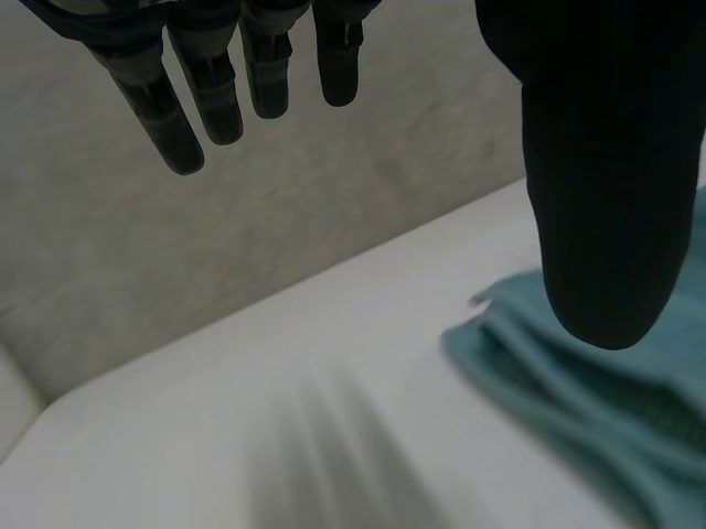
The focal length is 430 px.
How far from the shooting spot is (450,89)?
0.690m

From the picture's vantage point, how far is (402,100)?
670 mm

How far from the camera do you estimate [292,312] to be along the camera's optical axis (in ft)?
1.873

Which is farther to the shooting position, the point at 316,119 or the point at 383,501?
the point at 316,119

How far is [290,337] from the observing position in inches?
19.62

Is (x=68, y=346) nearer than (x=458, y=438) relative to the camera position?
No

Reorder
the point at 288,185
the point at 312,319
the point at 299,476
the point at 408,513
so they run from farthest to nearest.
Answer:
the point at 288,185
the point at 312,319
the point at 299,476
the point at 408,513

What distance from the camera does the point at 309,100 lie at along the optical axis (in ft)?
2.066

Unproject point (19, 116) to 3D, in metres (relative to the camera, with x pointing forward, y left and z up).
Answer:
(0.533, 0.416, 0.189)

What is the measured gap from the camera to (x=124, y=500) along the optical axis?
12.96 inches

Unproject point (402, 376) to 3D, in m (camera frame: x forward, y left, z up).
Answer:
(0.348, -0.039, -0.087)

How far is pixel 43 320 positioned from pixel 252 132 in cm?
38.7

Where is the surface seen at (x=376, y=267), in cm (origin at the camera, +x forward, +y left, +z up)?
(61.2, -3.2, 0.1)

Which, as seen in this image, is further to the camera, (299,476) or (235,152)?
(235,152)

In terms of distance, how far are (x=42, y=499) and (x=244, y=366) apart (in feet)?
0.669

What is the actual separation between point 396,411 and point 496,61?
24.57 inches

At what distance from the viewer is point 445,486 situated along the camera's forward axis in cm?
23.8

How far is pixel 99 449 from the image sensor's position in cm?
42.1

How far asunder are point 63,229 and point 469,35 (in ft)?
2.167

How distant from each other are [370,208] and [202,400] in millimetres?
387

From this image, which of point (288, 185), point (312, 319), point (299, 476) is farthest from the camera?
point (288, 185)

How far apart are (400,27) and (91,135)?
0.462 meters

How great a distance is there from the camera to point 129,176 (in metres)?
0.582
